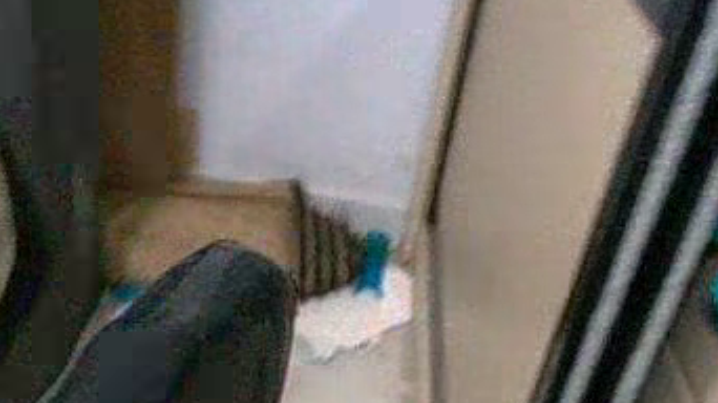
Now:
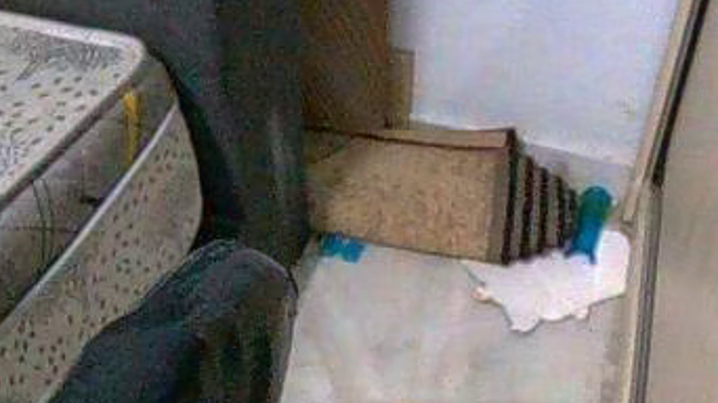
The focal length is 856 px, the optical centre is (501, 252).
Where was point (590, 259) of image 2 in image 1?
[378, 292]
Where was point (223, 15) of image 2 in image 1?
[41, 68]
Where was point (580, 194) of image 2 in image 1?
[363, 236]
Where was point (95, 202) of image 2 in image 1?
out of view
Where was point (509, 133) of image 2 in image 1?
[294, 183]
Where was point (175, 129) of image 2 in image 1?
out of view
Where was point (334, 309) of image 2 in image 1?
hidden
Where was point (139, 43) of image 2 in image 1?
out of view
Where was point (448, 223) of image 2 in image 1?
hidden
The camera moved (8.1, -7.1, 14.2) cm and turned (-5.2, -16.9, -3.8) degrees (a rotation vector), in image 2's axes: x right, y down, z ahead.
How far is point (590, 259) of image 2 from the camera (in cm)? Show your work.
In image 1: (378, 292)
Lens distortion: small
Without the rotation = (378, 292) rotated by (5.2, 16.9, 3.8) degrees = (633, 214)
Disparity in y = 214 - 259 = -45 px
Pixels from centre = 214 - 252 = -38 px
Depth = (focal length * move down - pixels from centre * move ahead) / disparity = (856 * (-7.1) - (-38) * 14.2) / (-45) = (-6077.6 - (-539.6)) / (-45) = -5538 / (-45) = 123.1 cm
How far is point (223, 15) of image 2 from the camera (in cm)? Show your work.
In image 1: (41, 68)
Lens distortion: small
Without the rotation = (41, 68) rotated by (5.2, 16.9, 3.8) degrees = (336, -12)
Disparity in x = 336 - 223 = 113 px
Pixels from centre = 336 - 501 = -165 px
Depth = (focal length * move right - pixels from centre * move ahead) / disparity = (856 * 8.1 - (-165) * 14.2) / 113 = (6933.6 - (-2343)) / 113 = 9276.6 / 113 = 82.1 cm
